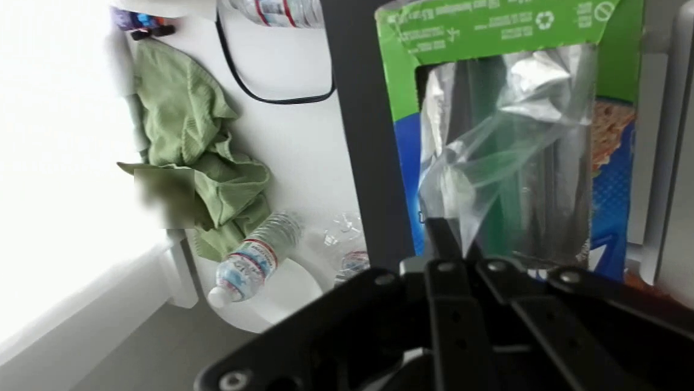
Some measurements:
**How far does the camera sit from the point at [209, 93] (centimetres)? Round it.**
64

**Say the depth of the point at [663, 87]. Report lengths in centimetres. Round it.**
29

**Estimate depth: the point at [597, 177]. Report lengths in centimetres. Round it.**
23

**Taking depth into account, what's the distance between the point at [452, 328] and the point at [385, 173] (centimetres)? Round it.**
28

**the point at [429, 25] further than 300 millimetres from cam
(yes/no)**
no

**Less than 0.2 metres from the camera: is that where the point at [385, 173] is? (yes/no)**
no

